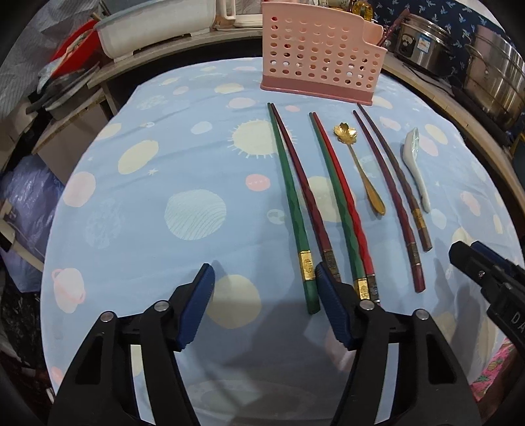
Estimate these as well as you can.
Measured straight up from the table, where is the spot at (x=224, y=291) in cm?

Around 0.0 centimeters

